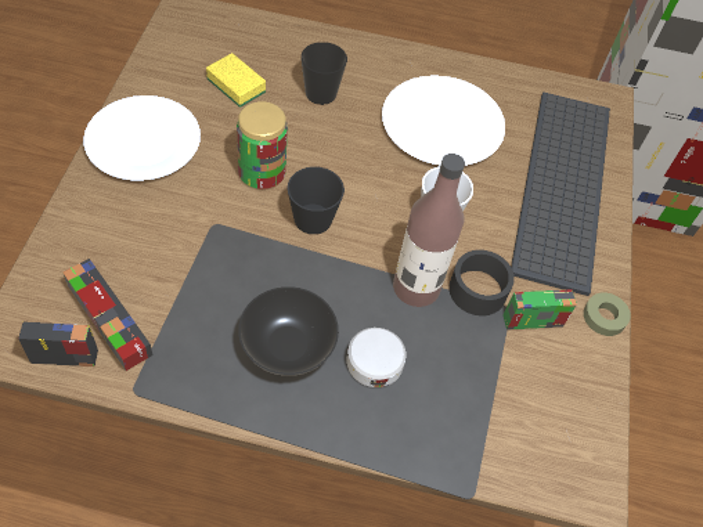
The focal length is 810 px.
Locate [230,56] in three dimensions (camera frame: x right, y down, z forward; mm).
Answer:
(-227, -390, 1517)

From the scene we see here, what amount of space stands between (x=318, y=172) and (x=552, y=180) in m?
0.421

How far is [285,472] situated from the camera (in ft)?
6.476

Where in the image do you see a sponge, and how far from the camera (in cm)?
(235, 79), 148.4 cm

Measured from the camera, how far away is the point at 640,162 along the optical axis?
90.34 inches

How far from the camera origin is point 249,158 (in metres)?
1.319

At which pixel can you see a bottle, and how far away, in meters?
(431,238), 1.131 meters

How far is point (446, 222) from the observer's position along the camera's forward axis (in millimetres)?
1114

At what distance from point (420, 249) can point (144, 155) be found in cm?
54.0

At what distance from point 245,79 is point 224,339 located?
1.725 ft

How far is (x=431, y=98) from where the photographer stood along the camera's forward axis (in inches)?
60.57

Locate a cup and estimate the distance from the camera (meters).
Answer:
[323, 61], 1.503 meters

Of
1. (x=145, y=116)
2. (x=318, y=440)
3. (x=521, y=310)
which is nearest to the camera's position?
(x=318, y=440)

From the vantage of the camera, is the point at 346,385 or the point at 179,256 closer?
the point at 346,385

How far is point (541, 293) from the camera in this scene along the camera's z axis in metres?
1.232

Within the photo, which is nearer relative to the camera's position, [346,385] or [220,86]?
[346,385]

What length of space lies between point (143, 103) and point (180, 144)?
11.7 cm

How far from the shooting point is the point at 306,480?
6.455ft

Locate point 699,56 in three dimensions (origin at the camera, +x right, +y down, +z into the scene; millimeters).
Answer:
(839, -501, 1973)

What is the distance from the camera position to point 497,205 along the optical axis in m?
1.413
